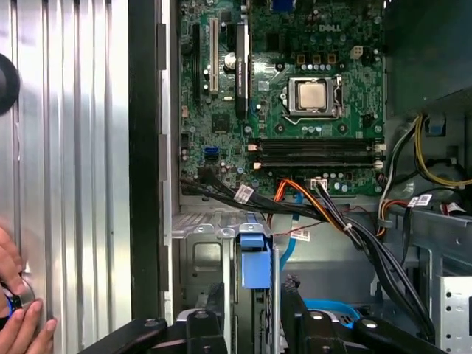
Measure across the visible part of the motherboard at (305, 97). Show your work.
Actual span ≈ 24.2 cm
Endpoints: (181, 97), (383, 97)
Span in the image = 383 − 181 = 202 px
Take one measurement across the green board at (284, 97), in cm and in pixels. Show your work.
Actual span ≈ 24.1 cm
Endpoints: (181, 96), (382, 98)
Span in the image = √((382 − 181)² + (98 − 96)²) = 201 px
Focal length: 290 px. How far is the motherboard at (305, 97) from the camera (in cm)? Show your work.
Distance = focal length × actual span / span in the image = 290 × 24.2 / 202 = 34.7 cm
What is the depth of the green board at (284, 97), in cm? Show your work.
Distance = focal length × actual span / span in the image = 290 × 24.1 / 201 = 34.8 cm
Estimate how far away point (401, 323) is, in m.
0.319
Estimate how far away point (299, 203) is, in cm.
30.6
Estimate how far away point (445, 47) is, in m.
0.256
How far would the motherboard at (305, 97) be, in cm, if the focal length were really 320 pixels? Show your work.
Distance = focal length × actual span / span in the image = 320 × 24.2 / 202 = 38.3 cm
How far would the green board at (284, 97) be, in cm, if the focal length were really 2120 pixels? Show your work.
Distance = focal length × actual span / span in the image = 2120 × 24.1 / 201 = 254.2 cm
